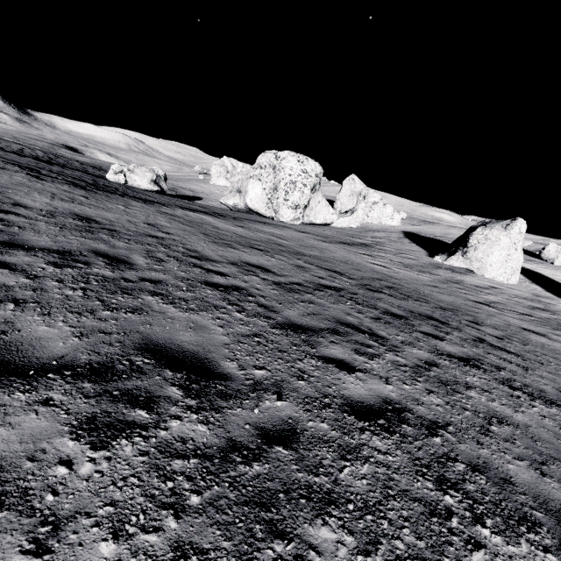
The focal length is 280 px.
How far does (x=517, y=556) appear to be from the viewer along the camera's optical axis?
229 centimetres

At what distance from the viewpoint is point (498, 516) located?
2611 millimetres

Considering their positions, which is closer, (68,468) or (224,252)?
(68,468)

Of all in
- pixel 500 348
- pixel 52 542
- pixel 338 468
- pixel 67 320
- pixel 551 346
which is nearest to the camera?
pixel 52 542

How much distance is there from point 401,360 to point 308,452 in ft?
11.0

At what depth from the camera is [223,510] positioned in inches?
78.5

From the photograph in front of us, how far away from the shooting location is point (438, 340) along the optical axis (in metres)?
7.14

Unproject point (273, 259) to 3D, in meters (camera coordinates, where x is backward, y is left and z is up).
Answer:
(-10.75, 0.29, 0.79)

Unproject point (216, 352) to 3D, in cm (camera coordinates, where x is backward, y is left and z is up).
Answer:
(-385, 87, -99)

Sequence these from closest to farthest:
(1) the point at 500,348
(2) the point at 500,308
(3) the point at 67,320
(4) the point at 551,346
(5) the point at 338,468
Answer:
(5) the point at 338,468, (3) the point at 67,320, (1) the point at 500,348, (4) the point at 551,346, (2) the point at 500,308

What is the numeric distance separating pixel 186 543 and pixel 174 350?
2.16m

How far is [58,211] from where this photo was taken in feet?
28.9

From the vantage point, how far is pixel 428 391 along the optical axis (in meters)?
4.51

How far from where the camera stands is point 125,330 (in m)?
3.77

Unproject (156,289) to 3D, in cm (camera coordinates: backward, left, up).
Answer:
(-527, 233, -17)

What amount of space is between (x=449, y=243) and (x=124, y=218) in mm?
33748

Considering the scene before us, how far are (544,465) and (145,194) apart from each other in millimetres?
25625

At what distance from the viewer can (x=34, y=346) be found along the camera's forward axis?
302cm

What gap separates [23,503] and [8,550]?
10.0 inches

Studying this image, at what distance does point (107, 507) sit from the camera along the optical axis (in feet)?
5.99

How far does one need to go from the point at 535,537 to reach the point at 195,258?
7.85m

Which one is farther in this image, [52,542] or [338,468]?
[338,468]

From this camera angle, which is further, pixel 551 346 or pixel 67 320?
pixel 551 346
